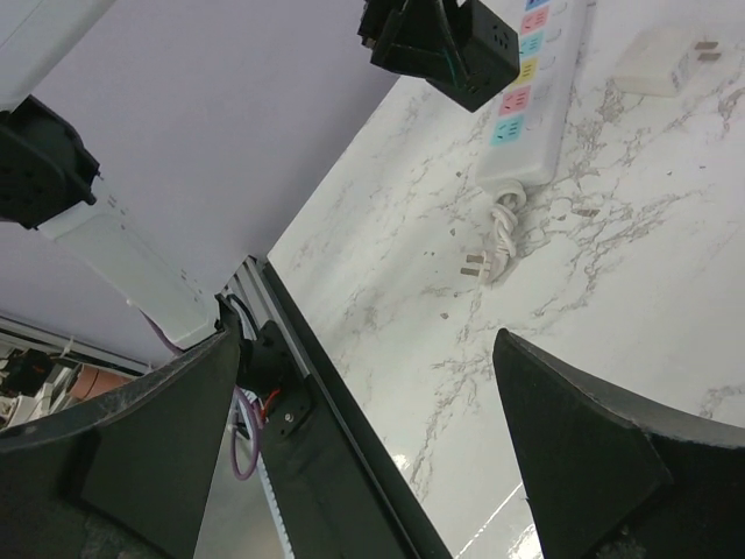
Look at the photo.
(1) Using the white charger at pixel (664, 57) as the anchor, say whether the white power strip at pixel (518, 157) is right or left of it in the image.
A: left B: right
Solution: A
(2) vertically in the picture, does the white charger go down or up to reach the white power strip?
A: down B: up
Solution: A
